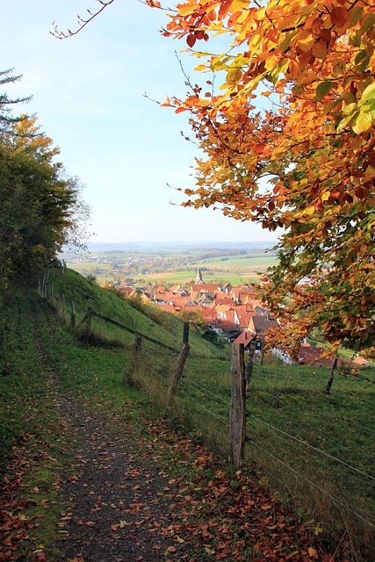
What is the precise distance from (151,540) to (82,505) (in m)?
1.18

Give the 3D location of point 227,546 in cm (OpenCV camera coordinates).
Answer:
(44, 293, 411)

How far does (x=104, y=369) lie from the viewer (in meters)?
13.4

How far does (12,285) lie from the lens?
91.5 feet

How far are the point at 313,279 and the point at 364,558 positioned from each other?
13.6 ft

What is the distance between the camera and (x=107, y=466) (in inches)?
246

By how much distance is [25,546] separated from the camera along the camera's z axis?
13.1ft

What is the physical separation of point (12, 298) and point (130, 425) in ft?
62.4

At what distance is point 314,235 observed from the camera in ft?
14.3

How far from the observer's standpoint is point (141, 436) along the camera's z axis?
742cm

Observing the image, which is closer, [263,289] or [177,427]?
[263,289]

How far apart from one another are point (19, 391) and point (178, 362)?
4.34 metres

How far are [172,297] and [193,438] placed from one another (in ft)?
214

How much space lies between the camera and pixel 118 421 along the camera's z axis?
835cm

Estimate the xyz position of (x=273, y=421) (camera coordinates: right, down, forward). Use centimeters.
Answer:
(242, 394, 1048)

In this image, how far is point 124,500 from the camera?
521 cm

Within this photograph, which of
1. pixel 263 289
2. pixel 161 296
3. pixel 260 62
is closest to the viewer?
pixel 260 62

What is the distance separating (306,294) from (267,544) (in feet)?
12.2

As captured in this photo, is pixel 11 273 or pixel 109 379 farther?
pixel 11 273

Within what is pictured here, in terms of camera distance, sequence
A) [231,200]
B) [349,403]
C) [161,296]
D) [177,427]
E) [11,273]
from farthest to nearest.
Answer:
[161,296]
[11,273]
[349,403]
[177,427]
[231,200]

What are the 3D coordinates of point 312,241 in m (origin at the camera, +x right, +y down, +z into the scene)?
(1.68, -0.53, 5.03)

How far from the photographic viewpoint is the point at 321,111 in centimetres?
279

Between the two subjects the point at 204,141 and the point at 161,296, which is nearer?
the point at 204,141
